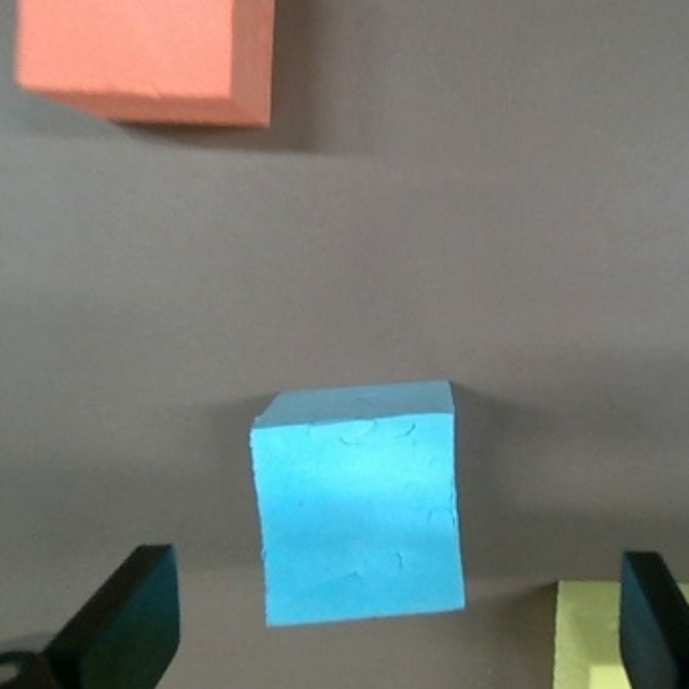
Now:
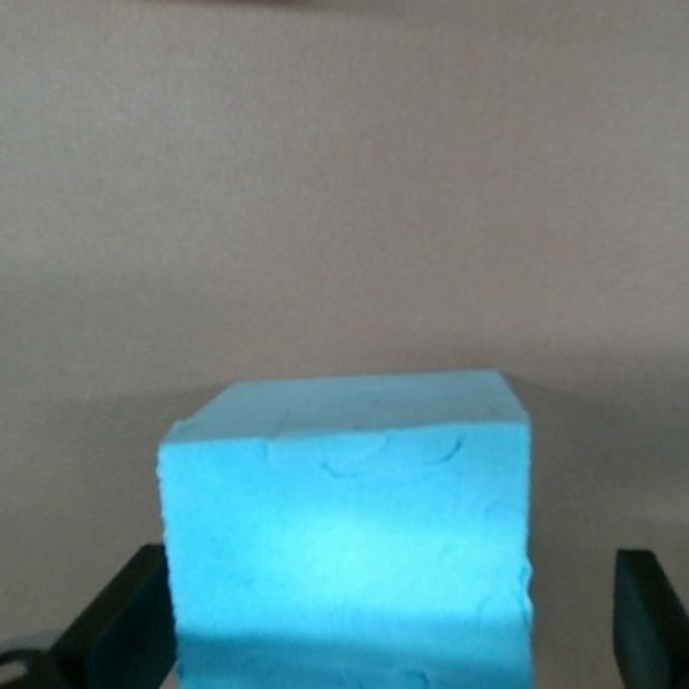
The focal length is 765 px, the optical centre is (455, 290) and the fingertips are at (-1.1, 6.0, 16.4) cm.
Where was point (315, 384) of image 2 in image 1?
[332, 392]
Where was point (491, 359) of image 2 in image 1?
[443, 372]
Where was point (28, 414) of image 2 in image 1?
[156, 414]
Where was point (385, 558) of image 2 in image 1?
[375, 489]
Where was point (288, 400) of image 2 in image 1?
[317, 402]
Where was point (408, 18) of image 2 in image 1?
[384, 158]
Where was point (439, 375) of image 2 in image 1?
[410, 384]
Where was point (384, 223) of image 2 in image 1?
[374, 288]
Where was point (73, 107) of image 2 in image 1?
[174, 219]
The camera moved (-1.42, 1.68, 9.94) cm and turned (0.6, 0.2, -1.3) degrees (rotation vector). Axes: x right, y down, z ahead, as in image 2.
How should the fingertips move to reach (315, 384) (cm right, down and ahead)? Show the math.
Same point in image 1: (332, 392)
Lens distortion: small
Without the rotation = (332, 392) rotated by (-0.6, -0.2, 1.3) degrees = (327, 397)
Parallax in y = 397 - 384 = 13 px
Pixels from centre = 397 - 290 = 107 px
Depth = (focal length × move down - pixels from centre × move ahead) / parallax = (765 × 1.68 - 107 × 9.94) / 13 = (1285.2 - 1063.58) / 13 = 221.62 / 13 = 17.0 cm
Right of the camera = (x - centre x) × depth / focal length = (315 - 455) × 17.0 / 765 = -3.1 cm
Down from the camera = (y - centre y) × depth / focal length = (384 - 290) × 17.0 / 765 = 2.1 cm
Offset = (right, down, depth) - fingertips = (-3.1, 2.1, 17.0) - (-1.1, 6.0, 16.4) = (-2.0, -3.9, 0.6) cm
Between the fingers? no
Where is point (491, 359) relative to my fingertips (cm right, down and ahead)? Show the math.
Same point in image 1: (443, 372)
Lens distortion: small
Without the rotation = (443, 372) rotated by (-0.6, -0.2, 1.3) degrees = (438, 380)
Parallax in x = 438 - 491 = -53 px
Pixels from centre = 438 - 455 = -17 px
Depth = (focal length × move right - pixels from centre × move ahead) / parallax = (765 × (-1.42) - (-17) × 9.94) / (-53) = (-1086.3 - (-168.98)) / (-53) = -917.32 / (-53) = 17.3 cm
Right of the camera = (x - centre x) × depth / focal length = (491 - 455) × 17.3 / 765 = 0.8 cm
Down from the camera = (y - centre y) × depth / focal length = (359 - 290) × 17.3 / 765 = 1.6 cm
Offset = (right, down, depth) - fingertips = (0.8, 1.6, 17.3) - (-1.1, 6.0, 16.4) = (1.9, -4.4, 0.9) cm
Between the fingers? no
